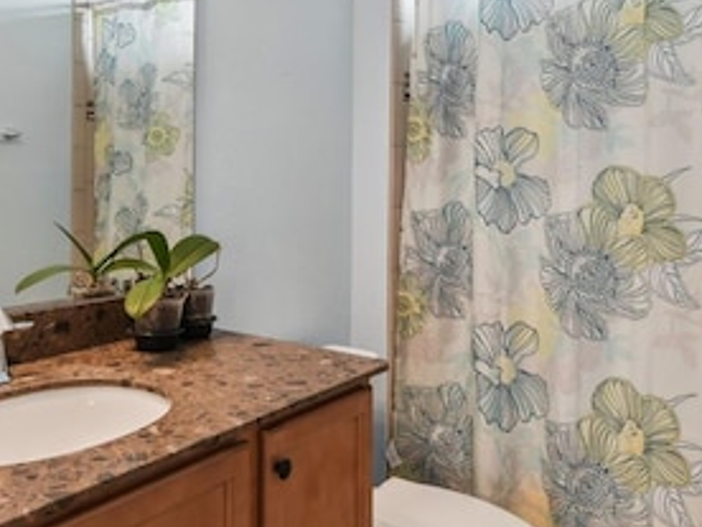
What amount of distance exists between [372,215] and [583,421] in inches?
31.9

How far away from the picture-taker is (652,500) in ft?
6.37

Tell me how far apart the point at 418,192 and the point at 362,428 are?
3.10 feet

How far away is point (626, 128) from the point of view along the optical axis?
1835mm

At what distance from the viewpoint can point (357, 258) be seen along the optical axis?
2.18 metres

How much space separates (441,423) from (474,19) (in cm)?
122

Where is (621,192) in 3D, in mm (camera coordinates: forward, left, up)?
(1862, -697, 200)

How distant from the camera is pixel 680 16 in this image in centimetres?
175

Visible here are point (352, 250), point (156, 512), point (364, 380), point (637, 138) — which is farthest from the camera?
point (352, 250)

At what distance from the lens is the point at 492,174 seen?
6.59 feet

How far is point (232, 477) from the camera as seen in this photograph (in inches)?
41.0

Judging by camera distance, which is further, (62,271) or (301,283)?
(301,283)

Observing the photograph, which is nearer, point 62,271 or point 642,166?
point 62,271

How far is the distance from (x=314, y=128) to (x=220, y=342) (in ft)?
2.47

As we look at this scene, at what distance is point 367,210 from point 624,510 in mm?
1057

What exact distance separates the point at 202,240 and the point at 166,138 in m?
0.26

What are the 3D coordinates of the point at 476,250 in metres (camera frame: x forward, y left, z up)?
(2.05, -0.35, 0.05)

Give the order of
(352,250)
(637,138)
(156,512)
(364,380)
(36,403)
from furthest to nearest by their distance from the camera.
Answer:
1. (352,250)
2. (637,138)
3. (364,380)
4. (36,403)
5. (156,512)

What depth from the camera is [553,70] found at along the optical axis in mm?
1902

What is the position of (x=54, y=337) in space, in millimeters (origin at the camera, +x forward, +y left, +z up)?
(1305, 587, -141)

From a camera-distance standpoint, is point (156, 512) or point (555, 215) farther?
point (555, 215)

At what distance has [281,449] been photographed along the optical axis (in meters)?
1.14

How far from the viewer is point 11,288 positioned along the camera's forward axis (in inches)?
48.9
